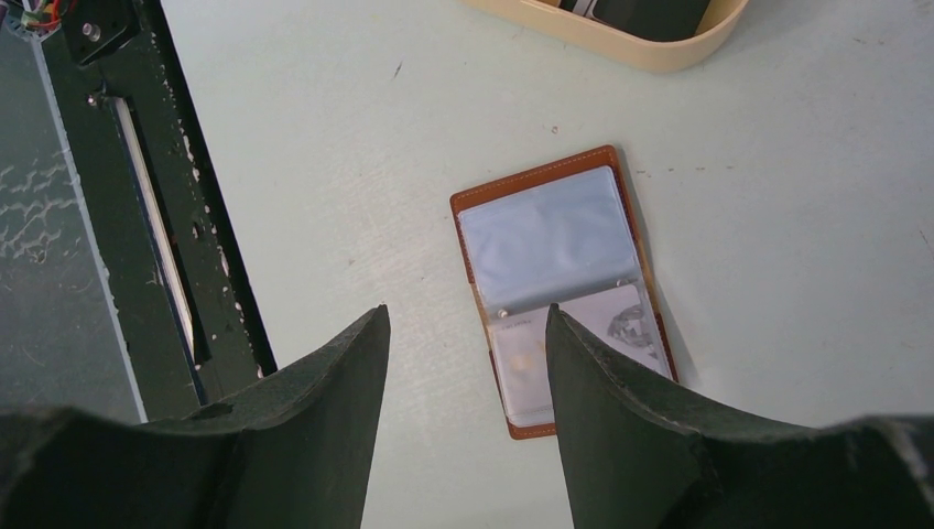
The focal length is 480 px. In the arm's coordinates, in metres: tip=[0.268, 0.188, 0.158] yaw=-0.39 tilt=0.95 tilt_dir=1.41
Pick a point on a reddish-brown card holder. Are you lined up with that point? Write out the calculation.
Reddish-brown card holder: at (551, 265)
Going straight down, the gripper lands at: (536, 298)
Gap right in the picture ≈ 0.009 m
Gap up in the picture ≈ 0.020 m
Picture right, in the arm's axes = (cos(yaw), sin(yaw)) = (cos(-0.39), sin(-0.39)) = (0.925, -0.380)
Picture up, in the arm's axes = (-sin(yaw), cos(yaw)) = (0.380, 0.925)
Move = gap right × picture right + gap up × picture up = 0.009 × (0.925, -0.380) + 0.020 × (0.380, 0.925) = (0.016, 0.015) m
Target = tip + move = (0.268, 0.188) + (0.016, 0.015) = (0.284, 0.203) m
Distance to move = √(0.016² + 0.015²) = 0.022 m
Lined up (within 0.02 m)? 0.022 ≥ 0.02, so no
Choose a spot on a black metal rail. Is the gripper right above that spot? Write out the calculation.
Black metal rail: at (143, 220)
Going straight down, the gripper lands at: (536, 298)
Gap right in the picture ≈ -0.321 m
Gap up in the picture ≈ 0.056 m
Picture right, in the arm's axes = (cos(yaw), sin(yaw)) = (cos(-0.39), sin(-0.39)) = (0.925, -0.380)
Picture up, in the arm's axes = (-sin(yaw), cos(yaw)) = (0.380, 0.925)
Move = gap right × picture right + gap up × picture up = -0.321 × (0.925, -0.380) + 0.056 × (0.380, 0.925) = (-0.276, 0.174) m
Target = tip + move = (0.268, 0.188) + (-0.276, 0.174) = (-0.008, 0.362) m
Distance to move = √((-0.276)² + 0.174²) = 0.326 m
Lined up (within 0.02 m)? 0.326 ≥ 0.02, so no
